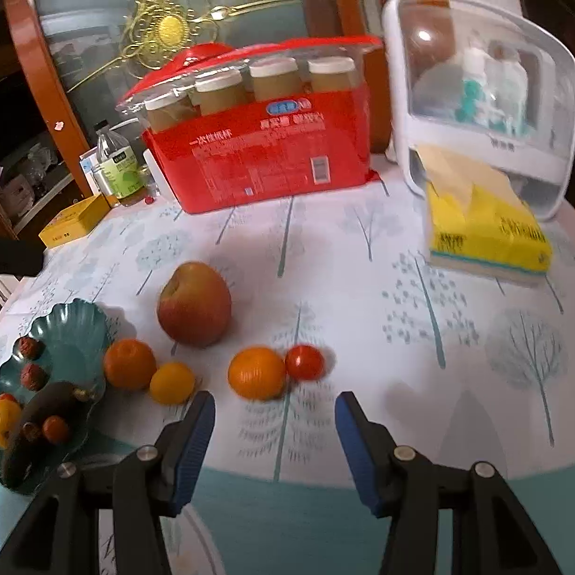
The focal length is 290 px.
(1) Seen through the back of a slide of this image, which side holds the yellow tissue pack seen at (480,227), left or right?
Solution: left
(2) Going left to right through the image, is the cherry tomato seen at (306,363) the first of the cherry tomato seen at (306,363) and the yellow tissue pack you would count?
Solution: yes
(3) Scanning upward from the bottom edge of the image, which of the cherry tomato seen at (306,363) or the yellow tissue pack do you hit first?
Solution: the cherry tomato
(4) For a loop over y counting down from height-1 in top-left-origin pixel coordinates, which is reached first, the yellow tissue pack or the cherry tomato seen at (306,363)?
Solution: the cherry tomato
